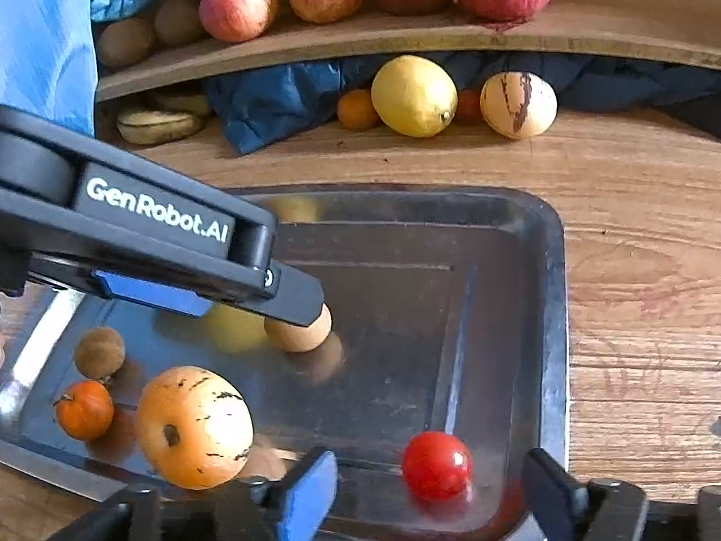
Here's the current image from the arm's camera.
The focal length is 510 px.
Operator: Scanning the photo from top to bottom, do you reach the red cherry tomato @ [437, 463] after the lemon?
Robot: Yes.
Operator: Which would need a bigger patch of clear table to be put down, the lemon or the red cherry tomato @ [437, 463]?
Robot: The lemon.
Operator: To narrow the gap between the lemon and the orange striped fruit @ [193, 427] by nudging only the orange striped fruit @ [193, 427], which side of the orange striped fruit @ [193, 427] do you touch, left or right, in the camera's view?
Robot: Left.
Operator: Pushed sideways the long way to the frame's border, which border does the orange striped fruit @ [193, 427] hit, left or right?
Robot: Right.
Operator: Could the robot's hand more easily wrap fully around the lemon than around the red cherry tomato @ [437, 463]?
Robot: No.
